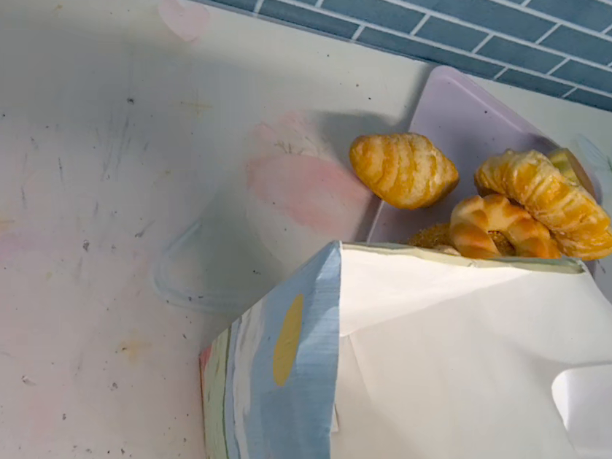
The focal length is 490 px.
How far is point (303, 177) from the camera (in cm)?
49.0
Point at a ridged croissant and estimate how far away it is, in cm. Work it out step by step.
Position in the image: (403, 167)
Endpoints: (370, 135), (436, 201)
Size in the image = sqrt((436 - 370)**2 + (201 - 135)**2) = 93 px
Real size ~ 9.4 cm
Depth = focal length * real size / size in the image = 490 * 9.4 / 93 = 49.5 cm
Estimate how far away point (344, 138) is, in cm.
52.5
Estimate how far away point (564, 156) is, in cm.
55.6
